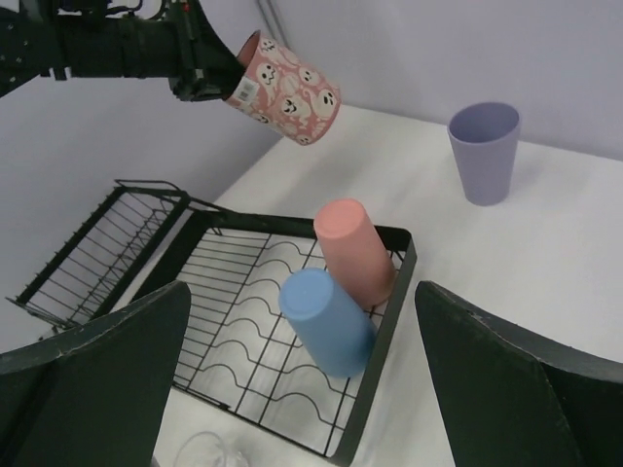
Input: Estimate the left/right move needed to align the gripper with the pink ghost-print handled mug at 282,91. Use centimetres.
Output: 2.8 centimetres left
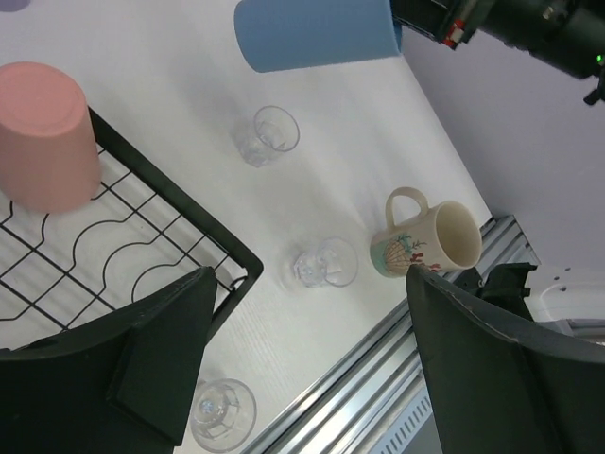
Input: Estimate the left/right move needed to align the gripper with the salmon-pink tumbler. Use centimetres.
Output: 19.6 centimetres left
